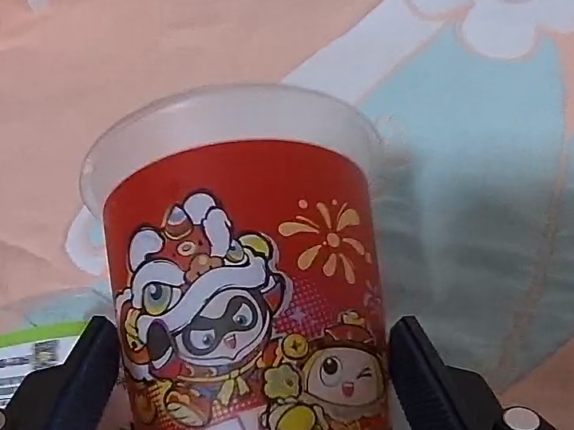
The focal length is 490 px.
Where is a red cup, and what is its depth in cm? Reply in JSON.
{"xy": [254, 368], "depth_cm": 9.0}
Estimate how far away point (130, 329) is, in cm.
10.3
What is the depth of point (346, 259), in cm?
10.5
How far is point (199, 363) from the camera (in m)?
0.092
